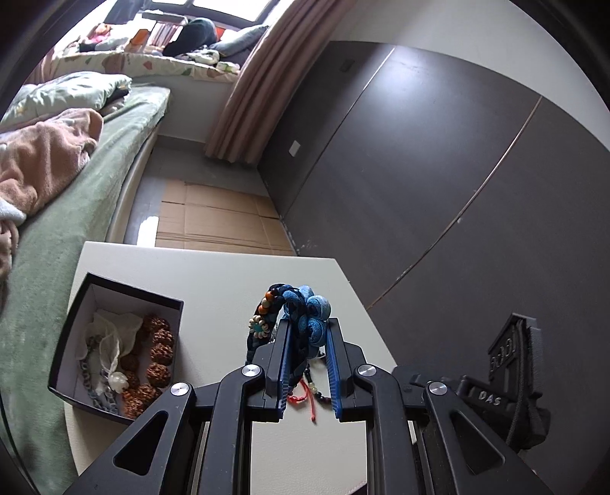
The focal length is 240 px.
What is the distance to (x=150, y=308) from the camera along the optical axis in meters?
0.177

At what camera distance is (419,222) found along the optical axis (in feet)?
2.196

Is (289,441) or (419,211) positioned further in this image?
(419,211)

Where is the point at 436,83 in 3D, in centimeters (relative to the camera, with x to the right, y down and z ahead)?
(47.5, -66.3, 56.6)

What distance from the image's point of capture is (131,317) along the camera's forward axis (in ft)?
0.562

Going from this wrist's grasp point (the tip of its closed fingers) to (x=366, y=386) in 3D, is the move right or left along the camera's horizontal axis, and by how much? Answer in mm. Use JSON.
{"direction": "right", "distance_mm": 22}

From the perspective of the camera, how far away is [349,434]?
220 millimetres

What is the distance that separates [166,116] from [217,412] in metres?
1.745

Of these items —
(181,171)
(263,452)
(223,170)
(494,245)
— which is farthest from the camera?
(223,170)

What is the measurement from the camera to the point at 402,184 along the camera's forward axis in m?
0.721

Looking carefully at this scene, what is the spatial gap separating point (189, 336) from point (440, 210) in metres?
0.697

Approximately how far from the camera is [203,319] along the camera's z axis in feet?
0.804

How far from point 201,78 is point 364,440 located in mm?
1777

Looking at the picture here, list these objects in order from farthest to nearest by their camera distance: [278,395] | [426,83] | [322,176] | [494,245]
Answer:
1. [322,176]
2. [426,83]
3. [494,245]
4. [278,395]

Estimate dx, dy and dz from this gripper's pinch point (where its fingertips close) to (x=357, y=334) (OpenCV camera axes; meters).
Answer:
(0.079, 0.074, 0.216)

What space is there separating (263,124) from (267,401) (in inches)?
65.64

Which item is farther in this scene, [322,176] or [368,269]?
[322,176]

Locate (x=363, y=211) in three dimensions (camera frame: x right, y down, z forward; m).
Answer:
(0.213, -0.202, 0.858)

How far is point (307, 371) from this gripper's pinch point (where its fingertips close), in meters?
0.160

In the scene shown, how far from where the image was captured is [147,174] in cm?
101.6

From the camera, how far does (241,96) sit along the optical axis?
3.719 feet

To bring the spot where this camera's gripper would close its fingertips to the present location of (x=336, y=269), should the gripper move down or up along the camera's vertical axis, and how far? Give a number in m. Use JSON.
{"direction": "up", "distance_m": 0.027}

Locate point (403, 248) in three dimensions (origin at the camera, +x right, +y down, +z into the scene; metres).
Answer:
(0.310, -0.053, 0.713)

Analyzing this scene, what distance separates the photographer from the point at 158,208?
912mm

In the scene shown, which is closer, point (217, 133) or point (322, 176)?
point (322, 176)

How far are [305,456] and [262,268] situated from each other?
26.3 centimetres

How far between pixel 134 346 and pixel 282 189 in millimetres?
1302
